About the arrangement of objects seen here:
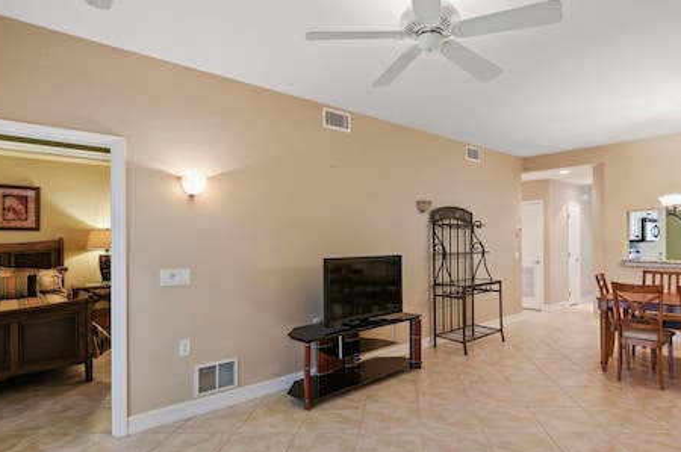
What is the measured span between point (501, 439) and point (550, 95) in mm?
3171

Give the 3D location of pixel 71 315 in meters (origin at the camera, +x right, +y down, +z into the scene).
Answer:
(-2.62, 0.91, 4.17)

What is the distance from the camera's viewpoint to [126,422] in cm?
296

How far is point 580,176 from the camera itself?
6798 mm

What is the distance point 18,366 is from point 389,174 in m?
4.08

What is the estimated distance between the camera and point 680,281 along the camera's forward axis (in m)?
4.50

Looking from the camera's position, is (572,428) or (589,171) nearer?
(572,428)

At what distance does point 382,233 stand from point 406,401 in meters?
1.92

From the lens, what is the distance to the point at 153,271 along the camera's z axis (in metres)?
3.14

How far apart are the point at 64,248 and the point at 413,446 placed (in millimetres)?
5628

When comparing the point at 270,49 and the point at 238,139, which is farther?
the point at 238,139

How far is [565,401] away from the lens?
118 inches

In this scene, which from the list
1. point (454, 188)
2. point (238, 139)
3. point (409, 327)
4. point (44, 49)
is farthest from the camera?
point (454, 188)

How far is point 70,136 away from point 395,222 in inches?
121

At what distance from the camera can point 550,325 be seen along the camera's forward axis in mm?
5684

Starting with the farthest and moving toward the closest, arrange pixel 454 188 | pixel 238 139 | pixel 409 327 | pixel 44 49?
pixel 454 188
pixel 409 327
pixel 238 139
pixel 44 49

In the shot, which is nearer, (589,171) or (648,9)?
(648,9)

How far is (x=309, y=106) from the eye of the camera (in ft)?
13.1

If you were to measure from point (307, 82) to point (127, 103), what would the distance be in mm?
1395

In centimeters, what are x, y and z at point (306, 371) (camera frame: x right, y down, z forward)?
(-25, 120, 314)

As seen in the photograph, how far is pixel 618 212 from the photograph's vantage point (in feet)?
17.1

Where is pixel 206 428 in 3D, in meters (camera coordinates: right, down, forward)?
(-0.98, 1.54, 2.98)

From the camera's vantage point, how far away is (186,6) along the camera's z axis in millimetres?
2541
